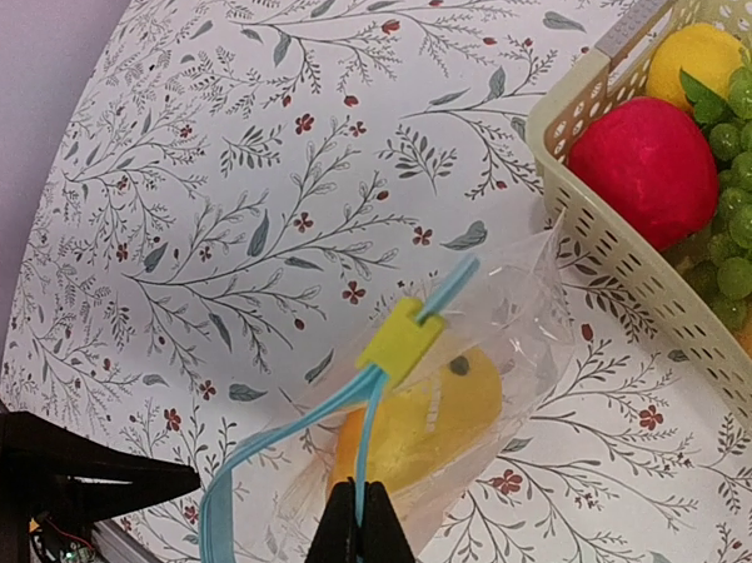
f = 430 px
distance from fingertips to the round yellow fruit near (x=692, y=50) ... 0.252 m.
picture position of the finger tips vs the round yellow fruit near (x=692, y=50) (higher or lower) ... Lower.
